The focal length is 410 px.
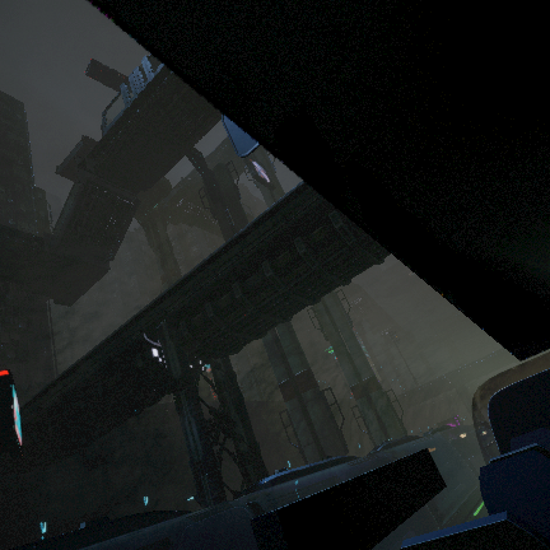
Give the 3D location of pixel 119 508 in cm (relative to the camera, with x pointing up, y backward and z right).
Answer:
(-1402, -2332, -938)

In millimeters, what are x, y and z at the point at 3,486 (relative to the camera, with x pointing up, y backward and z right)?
(-10554, -19046, -13549)

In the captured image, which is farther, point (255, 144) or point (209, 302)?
point (209, 302)

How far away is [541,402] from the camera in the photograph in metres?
4.95

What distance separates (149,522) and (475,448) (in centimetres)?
2368

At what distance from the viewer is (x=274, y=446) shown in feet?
127

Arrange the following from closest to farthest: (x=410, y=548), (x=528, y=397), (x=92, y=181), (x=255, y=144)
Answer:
(x=410, y=548), (x=528, y=397), (x=255, y=144), (x=92, y=181)

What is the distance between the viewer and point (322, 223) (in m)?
12.8

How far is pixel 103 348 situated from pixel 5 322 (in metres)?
24.1

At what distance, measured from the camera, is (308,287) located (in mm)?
13627

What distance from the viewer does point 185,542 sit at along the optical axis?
26.9ft

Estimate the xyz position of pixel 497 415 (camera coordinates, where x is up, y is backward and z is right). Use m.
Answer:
(-1.75, -5.15, 2.74)

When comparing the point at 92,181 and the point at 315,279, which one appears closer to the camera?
the point at 315,279

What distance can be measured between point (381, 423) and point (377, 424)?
367mm

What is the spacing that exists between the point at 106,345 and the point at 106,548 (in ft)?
44.4

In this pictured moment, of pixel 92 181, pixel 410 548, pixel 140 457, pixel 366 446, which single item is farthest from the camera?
pixel 366 446

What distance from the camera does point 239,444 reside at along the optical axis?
15.8 meters

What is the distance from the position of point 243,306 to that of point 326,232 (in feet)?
12.3

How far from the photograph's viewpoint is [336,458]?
12.7m

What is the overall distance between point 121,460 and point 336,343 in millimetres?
18266

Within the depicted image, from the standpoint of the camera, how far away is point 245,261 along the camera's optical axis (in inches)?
535

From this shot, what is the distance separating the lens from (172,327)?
1562 centimetres

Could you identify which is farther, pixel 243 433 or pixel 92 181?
pixel 92 181
